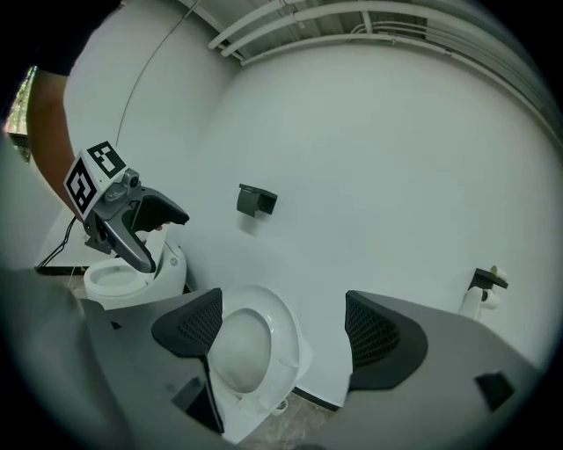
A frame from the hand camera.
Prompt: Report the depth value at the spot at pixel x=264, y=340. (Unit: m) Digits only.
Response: 0.294

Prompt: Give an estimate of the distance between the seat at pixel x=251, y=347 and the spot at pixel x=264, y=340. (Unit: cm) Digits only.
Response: 5.9

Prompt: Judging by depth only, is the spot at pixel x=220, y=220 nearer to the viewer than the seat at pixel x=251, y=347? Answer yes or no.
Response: No

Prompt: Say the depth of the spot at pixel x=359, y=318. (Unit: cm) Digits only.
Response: 6.2

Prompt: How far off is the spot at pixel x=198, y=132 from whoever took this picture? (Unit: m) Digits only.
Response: 1.066

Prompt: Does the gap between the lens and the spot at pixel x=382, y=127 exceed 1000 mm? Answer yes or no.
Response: No

